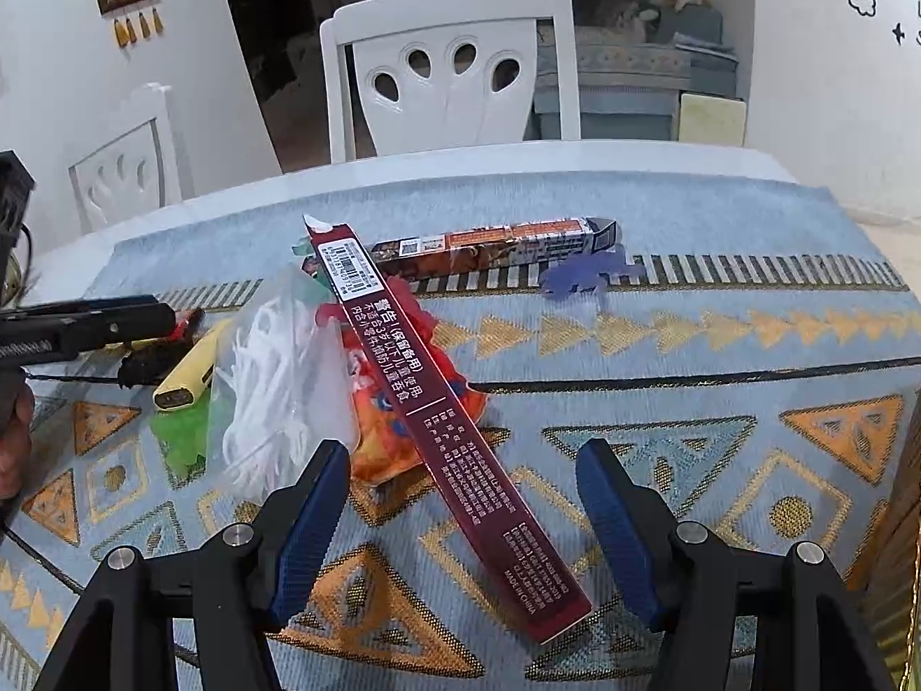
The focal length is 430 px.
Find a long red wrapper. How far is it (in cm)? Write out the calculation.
Pixel: (476, 489)
Edge pixels: (413, 441), (463, 410)
Apparent size = √((463 − 413)² + (441 − 410)²) = 59 px
True size ≈ 1.7 cm
Distance = focal length × true size / apparent size = 430 × 1.7 / 59 = 12.4 cm
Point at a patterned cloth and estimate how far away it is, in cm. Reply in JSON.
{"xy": [748, 375], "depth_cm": 15.6}
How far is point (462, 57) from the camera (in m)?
0.53
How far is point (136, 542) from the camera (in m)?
0.14
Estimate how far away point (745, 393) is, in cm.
15.1
